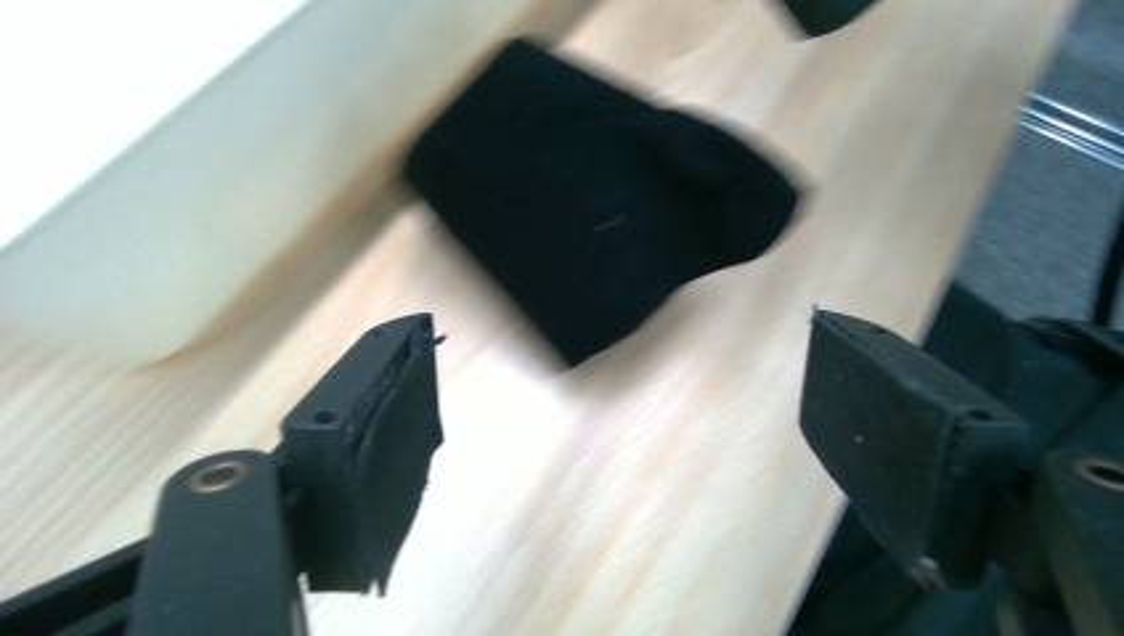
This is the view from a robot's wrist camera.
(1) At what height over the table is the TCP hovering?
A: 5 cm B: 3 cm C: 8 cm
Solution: C: 8 cm
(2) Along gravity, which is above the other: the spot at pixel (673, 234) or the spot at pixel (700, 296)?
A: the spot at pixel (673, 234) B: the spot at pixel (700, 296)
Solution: A: the spot at pixel (673, 234)
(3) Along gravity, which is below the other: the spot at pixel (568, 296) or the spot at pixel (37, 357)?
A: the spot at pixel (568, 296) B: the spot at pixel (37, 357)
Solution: B: the spot at pixel (37, 357)
